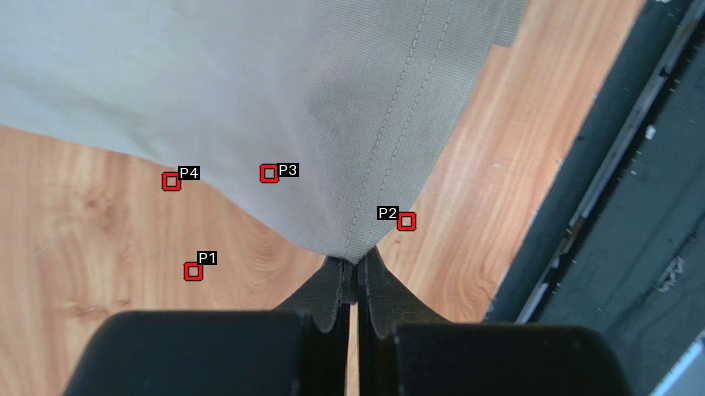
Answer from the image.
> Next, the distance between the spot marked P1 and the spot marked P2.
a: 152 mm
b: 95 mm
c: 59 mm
a
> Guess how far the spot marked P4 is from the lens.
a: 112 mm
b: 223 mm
b
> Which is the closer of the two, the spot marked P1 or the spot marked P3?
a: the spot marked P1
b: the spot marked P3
b
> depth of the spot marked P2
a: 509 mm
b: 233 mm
b
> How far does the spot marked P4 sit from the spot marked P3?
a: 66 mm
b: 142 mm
a
